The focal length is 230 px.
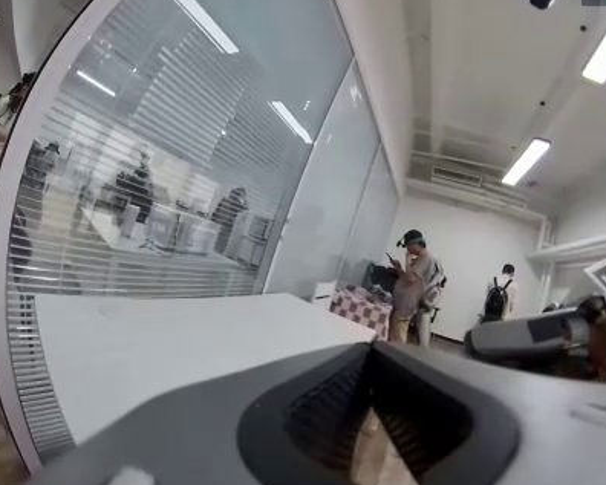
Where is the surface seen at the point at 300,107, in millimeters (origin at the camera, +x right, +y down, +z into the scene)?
(-36, -674, 1070)

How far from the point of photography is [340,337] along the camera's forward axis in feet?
3.08

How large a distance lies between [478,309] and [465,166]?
8.615 ft

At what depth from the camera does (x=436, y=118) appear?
8.689 ft

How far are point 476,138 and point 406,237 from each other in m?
2.27

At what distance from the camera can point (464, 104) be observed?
7.214 feet

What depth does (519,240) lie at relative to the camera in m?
2.99

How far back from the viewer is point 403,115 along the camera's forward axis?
2.52m

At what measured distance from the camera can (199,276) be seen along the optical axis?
2.982ft

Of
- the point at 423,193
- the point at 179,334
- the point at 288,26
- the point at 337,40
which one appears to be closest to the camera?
the point at 179,334

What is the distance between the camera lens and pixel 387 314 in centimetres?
171.5

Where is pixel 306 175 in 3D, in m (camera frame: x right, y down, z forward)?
(0.014, -0.383, 1.290)

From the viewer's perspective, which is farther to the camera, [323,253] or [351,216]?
[351,216]

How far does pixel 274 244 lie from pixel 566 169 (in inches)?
158.09

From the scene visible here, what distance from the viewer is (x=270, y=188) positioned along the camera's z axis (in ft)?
3.66

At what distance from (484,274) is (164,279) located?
4.41 meters

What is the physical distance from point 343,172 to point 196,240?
3.947ft

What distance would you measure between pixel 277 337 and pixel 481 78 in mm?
3079

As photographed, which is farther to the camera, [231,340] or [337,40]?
[337,40]

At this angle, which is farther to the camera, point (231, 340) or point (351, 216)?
point (351, 216)

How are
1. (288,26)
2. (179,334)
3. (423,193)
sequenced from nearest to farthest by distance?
(179,334) < (288,26) < (423,193)

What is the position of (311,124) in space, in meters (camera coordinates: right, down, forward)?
(0.026, -0.648, 1.192)

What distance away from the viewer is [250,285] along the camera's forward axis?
1.19m
